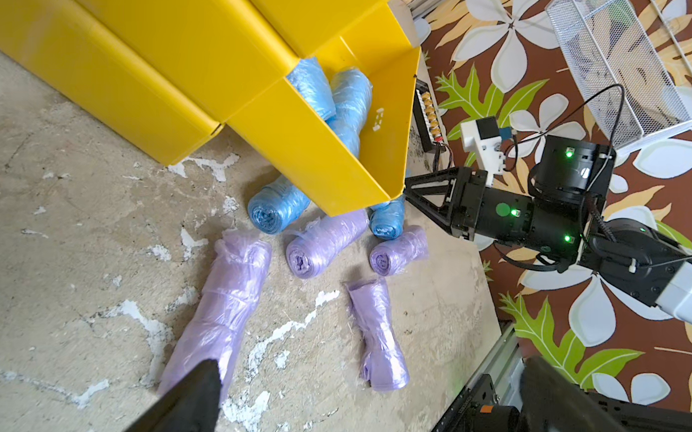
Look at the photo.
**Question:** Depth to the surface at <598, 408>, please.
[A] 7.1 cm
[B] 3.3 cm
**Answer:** A

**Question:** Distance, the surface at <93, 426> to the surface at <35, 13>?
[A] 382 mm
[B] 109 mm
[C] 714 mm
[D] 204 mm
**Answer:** D

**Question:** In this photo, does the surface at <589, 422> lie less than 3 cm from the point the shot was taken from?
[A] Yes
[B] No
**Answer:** B

